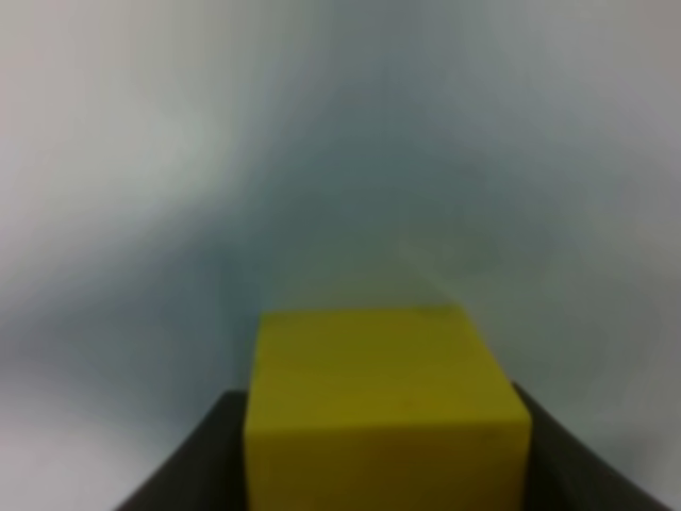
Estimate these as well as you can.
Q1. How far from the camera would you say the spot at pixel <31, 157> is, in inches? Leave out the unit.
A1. 4

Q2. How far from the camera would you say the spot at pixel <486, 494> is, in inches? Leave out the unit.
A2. 4

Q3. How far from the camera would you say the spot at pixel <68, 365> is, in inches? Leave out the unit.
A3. 5

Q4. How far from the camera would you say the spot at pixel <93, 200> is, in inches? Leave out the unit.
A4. 4

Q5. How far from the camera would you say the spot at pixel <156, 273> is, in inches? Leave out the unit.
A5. 5

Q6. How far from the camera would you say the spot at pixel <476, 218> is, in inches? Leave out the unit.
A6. 5

